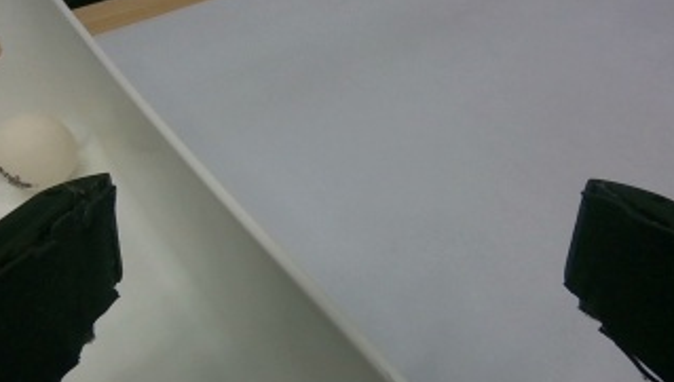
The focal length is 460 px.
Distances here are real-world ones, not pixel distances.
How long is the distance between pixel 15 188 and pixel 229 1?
0.243 metres

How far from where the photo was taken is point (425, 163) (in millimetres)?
270

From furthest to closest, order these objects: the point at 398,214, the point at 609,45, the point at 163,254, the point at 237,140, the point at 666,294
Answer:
the point at 609,45
the point at 237,140
the point at 398,214
the point at 163,254
the point at 666,294

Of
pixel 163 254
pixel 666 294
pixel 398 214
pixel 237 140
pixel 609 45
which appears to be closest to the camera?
pixel 666 294

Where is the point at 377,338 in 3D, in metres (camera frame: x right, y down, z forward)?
(0.016, 0.062, 0.196)

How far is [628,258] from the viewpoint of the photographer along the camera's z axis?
0.251ft

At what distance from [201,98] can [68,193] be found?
0.236 meters

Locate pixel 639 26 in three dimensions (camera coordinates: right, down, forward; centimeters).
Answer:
(25.3, -13.9, 40.1)

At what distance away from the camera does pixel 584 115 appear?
0.312 meters

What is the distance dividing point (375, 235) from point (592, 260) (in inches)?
5.99

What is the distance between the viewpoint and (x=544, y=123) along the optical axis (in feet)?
0.992

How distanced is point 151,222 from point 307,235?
7.7cm

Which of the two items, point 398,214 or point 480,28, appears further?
point 480,28

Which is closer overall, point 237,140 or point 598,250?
point 598,250

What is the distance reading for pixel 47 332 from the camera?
0.065m

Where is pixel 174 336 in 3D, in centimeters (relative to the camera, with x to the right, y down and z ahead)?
(-6.9, 6.1, 18.9)

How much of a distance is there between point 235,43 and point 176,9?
0.086 metres

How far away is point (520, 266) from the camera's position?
0.745ft

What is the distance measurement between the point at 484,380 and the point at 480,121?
0.167 meters

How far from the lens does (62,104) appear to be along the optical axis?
0.833 feet

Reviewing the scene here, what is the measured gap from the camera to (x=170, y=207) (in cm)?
17.7

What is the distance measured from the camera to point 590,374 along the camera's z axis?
0.195m
